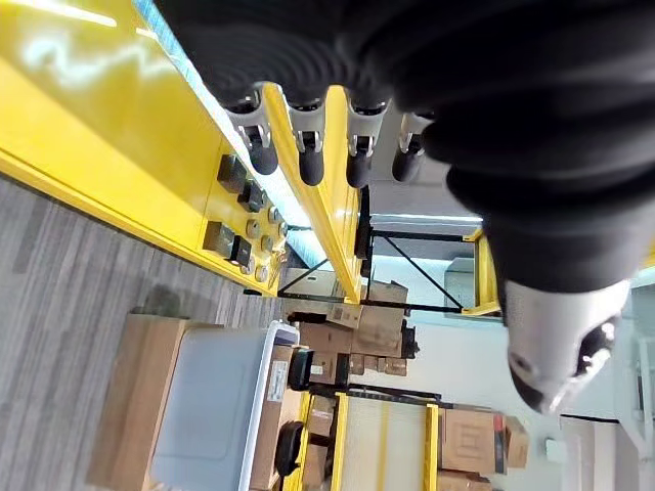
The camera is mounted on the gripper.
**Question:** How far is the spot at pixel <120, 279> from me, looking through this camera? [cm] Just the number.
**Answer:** 98.0

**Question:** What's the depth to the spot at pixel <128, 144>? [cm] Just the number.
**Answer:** 75.4

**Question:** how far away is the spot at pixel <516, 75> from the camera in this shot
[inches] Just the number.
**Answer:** 1.9

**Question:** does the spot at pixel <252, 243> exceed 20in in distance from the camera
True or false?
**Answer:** true

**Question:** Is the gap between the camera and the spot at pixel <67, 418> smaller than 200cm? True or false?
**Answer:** true

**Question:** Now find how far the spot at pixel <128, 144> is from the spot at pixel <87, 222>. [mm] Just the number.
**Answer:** 270

